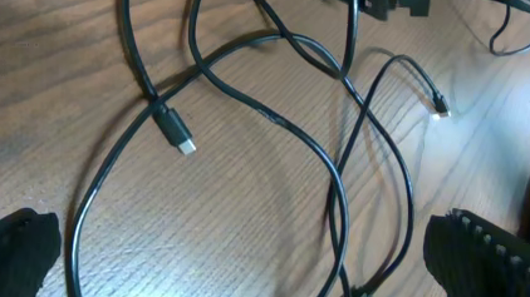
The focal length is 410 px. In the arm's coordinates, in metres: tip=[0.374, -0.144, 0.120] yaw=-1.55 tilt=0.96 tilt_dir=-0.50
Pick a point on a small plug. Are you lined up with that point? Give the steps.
Small plug: pixel (171, 124)
Going straight down, the gripper lands at: (87, 229)
Offset right in the image ≈ 0.036 m
Offset up in the image ≈ 0.056 m
Image right, in the arm's axes = (cos(yaw), sin(yaw)) = (cos(-1.55), sin(-1.55)) = (0.021, -1.000)
Image up, in the arm's axes = (-sin(yaw), cos(yaw)) = (1.000, 0.021)
Move = offset right · image right + offset up · image up = 0.036 · (0.021, -1.000) + 0.056 · (1.000, 0.021) = (0.057, -0.035) m
Target = tip + move = (0.374, -0.144) + (0.057, -0.035) = (0.431, -0.179) m
Distance to move = √(0.057² + (-0.035)²) = 0.067 m
Lined up (within 0.02 m)? 0.067 ≥ 0.02, so no
